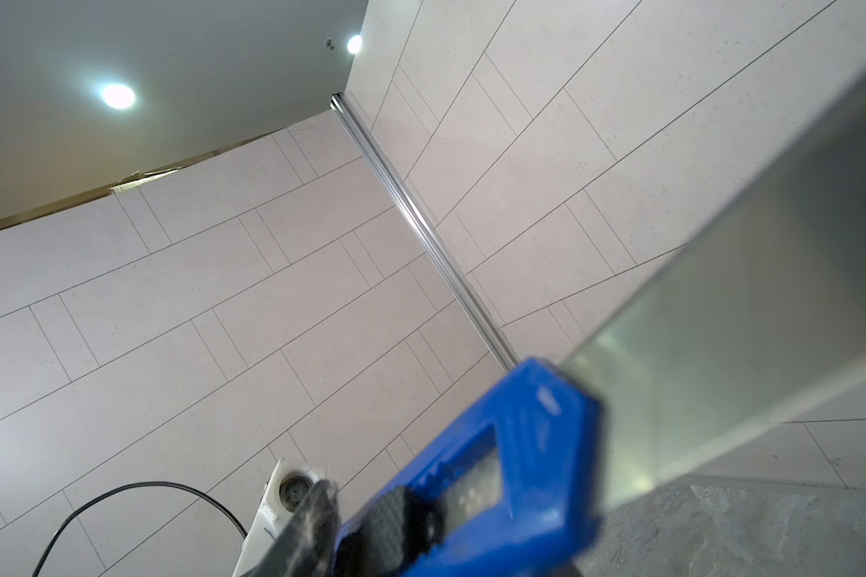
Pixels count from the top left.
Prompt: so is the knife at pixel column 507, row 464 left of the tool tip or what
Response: No.

